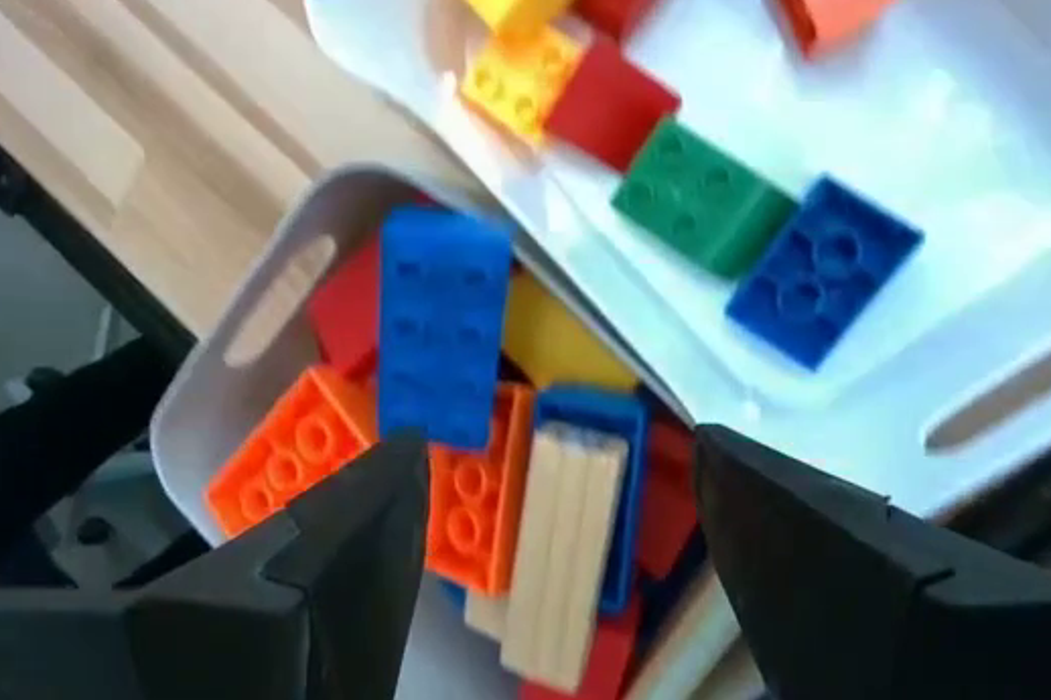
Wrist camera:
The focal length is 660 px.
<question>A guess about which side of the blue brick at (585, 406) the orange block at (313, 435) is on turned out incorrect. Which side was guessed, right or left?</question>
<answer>Right</answer>
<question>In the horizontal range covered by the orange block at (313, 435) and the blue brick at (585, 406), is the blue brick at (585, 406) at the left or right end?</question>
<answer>Right</answer>
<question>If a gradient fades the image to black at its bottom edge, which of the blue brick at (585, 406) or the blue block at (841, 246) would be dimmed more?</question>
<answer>The blue brick</answer>
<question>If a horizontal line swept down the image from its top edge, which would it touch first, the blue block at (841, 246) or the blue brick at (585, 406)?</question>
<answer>The blue block</answer>
